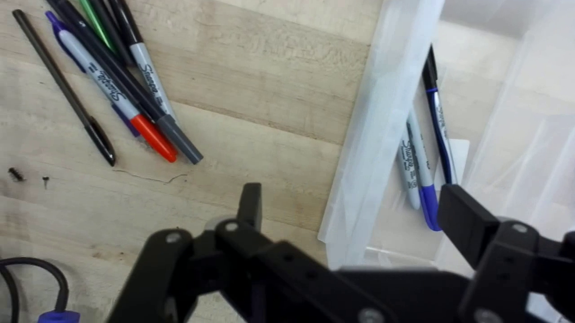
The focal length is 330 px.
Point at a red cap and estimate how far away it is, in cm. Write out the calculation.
Position in the image: (144, 127)
Endpoints: (133, 117), (175, 159)
Size in the image = sqrt((175 - 133)^2 + (159 - 117)^2) = 59 px
True size: about 5.0 cm
Depth = focal length * true size / size in the image = 330 * 5.0 / 59 = 28.0 cm
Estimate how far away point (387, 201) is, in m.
0.320
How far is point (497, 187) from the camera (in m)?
0.311
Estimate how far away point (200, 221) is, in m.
0.335
